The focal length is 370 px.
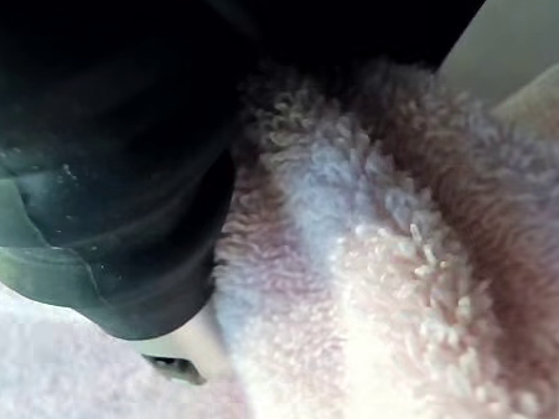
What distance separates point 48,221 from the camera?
62 millimetres

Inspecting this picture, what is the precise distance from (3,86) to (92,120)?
1.2 centimetres

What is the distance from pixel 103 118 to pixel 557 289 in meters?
0.085

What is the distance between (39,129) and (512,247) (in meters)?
0.085

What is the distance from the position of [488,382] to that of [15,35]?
0.289 ft

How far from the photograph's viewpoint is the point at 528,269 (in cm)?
7.4

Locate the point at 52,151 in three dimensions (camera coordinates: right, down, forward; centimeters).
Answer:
(-3.5, -0.9, 5.7)

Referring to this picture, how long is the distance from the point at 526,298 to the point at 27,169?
9.2 cm

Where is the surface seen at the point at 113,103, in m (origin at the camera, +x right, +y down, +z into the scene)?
(-0.025, -0.016, 0.057)

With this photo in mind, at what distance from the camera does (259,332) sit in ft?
0.253

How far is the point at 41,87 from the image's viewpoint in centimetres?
4.9

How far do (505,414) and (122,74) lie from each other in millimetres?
85

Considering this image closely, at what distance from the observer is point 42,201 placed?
61 mm

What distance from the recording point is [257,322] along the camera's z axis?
0.077 m

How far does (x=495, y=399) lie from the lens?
6.6 centimetres

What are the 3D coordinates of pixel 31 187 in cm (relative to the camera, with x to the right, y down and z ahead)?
(-4.1, -0.4, 6.1)

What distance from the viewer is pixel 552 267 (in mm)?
73

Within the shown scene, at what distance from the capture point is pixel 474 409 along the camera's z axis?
67mm
